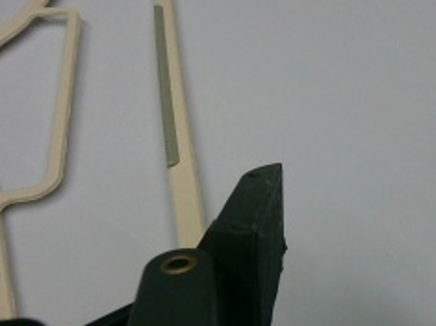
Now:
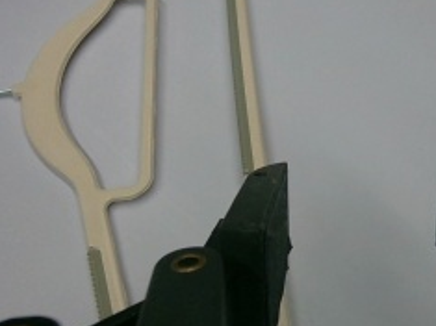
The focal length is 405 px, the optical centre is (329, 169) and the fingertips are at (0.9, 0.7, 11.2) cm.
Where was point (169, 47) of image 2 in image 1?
[91, 59]
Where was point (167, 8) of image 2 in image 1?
[92, 28]
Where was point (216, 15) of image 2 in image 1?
[143, 31]
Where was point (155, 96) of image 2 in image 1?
[70, 103]
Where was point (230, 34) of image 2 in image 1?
[158, 46]
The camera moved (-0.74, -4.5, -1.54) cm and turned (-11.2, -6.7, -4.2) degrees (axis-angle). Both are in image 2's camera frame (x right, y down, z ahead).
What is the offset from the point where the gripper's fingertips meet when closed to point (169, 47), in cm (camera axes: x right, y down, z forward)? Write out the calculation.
In image 1: (91, 59)
Lens distortion: small
Corrected for the turn = (91, 59) rotated by (11.2, 6.7, 4.2) degrees = (147, -39)
Disparity in y = -39 - 47 = -86 px
Pixels from centre = -39 - 169 = -208 px
Depth = (focal length * move down - pixels from centre * move ahead) / disparity = (405 * (-4.5) - (-208) * (-1.54)) / (-86) = (-1822.5 - 320.32) / (-86) = -2142.82 / (-86) = 24.9 cm
Right of the camera = (x - centre x) * depth / focal length = (169 - 329) * 24.9 / 405 = -9.8 cm
Down from the camera = (y - centre y) * depth / focal length = (47 - 169) * 24.9 / 405 = -7.5 cm
Offset = (right, down, depth) - fingertips = (-9.8, -7.5, 24.9) - (0.9, 0.7, 11.2) = (-10.7, -8.2, 13.7) cm
Between the fingers? no
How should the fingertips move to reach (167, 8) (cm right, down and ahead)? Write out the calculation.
In image 1: (92, 28)
Lens distortion: small
Corrected for the turn = (92, 28) rotated by (11.2, 6.7, 4.2) degrees = (147, -73)
Disparity in y = -73 - 8 = -81 px
Pixels from centre = -73 - 169 = -242 px
Depth = (focal length * move down - pixels from centre * move ahead) / disparity = (405 * (-4.5) - (-242) * (-1.54)) / (-81) = (-1822.5 - 372.68) / (-81) = -2195.18 / (-81) = 27.1 cm
Right of the camera: about -10.9 cm
Down from the camera: about -10.9 cm
Offset = (right, down, depth) - fingertips = (-10.9, -10.9, 27.1) - (0.9, 0.7, 11.2) = (-11.8, -11.6, 15.9) cm
Between the fingers? no
